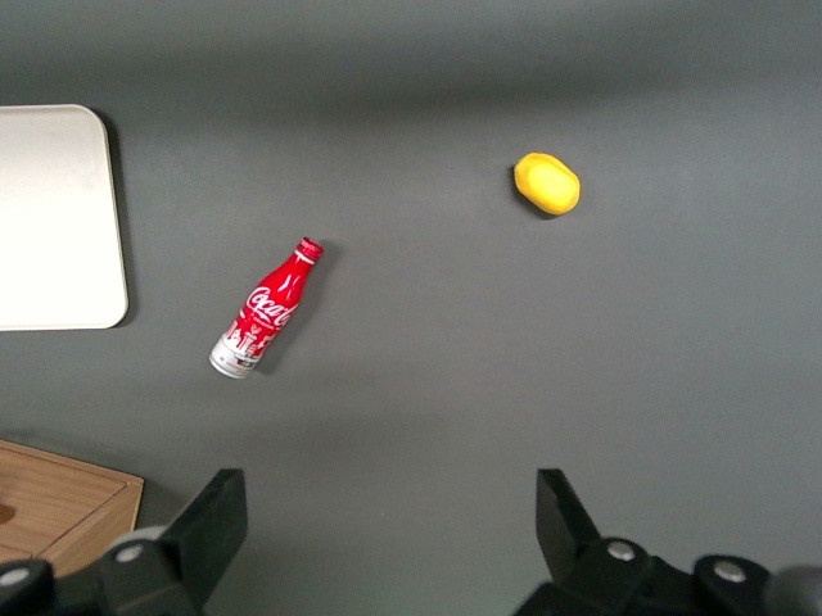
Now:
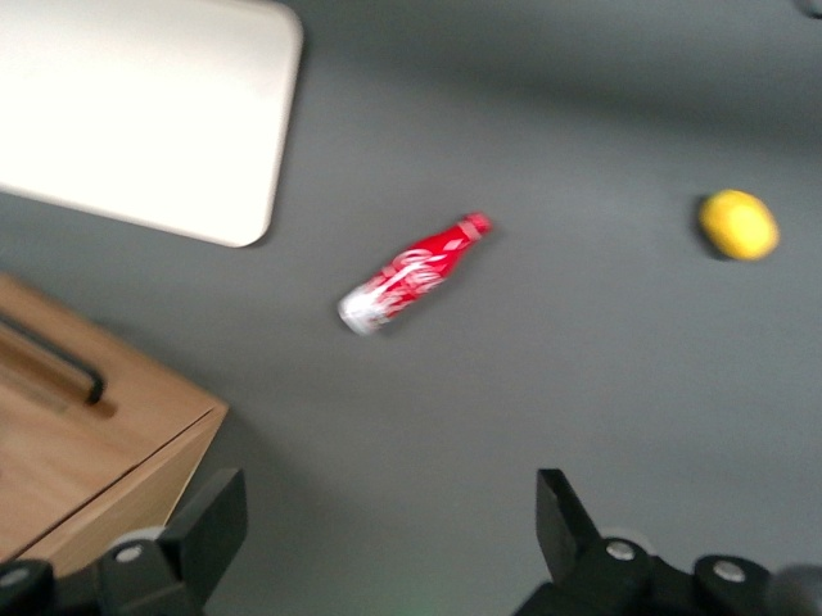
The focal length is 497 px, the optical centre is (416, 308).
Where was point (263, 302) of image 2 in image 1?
[146, 372]
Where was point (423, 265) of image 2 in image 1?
[267, 300]
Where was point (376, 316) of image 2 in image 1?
[242, 357]
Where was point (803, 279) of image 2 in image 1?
[628, 215]
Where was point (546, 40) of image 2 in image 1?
[324, 67]
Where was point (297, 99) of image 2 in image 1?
[120, 181]
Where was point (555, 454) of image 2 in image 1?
[459, 442]
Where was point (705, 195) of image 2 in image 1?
[513, 164]
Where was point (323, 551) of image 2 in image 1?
[272, 592]
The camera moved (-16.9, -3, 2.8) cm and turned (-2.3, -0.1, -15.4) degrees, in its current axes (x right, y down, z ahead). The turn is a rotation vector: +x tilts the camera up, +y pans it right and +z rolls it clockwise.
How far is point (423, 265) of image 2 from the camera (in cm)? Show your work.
In image 1: (267, 300)
Lens distortion: small
Without the rotation = (267, 300) rotated by (2.3, 0.1, 15.4) degrees = (278, 241)
Shift in x = 278 - 423 = -145 px
Pixels from centre = 278 - 416 = -138 px
Depth = (focal length * move right - pixels from centre * move ahead) / shift = (497 * (-16.9) - (-138) * 2.8) / (-145) = (-8399.3 - (-386.4)) / (-145) = -8012.9 / (-145) = 55.3 cm
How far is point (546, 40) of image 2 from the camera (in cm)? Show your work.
In image 1: (324, 67)
Lens distortion: small
Without the rotation = (324, 67) rotated by (2.3, 0.1, 15.4) degrees = (394, 26)
Shift in x = 394 - 546 = -152 px
Pixels from centre = 394 - 416 = -22 px
Depth = (focal length * move right - pixels from centre * move ahead) / shift = (497 * (-16.9) - (-22) * 2.8) / (-152) = (-8399.3 - (-61.6)) / (-152) = -8337.7 / (-152) = 54.9 cm
